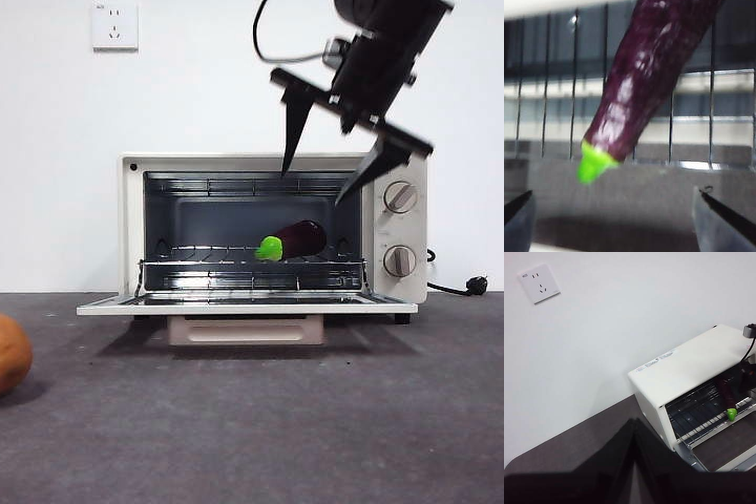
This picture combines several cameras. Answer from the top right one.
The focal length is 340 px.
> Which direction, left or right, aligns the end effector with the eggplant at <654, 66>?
Right
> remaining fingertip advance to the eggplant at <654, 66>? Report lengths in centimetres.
Approx. 6.6 centimetres
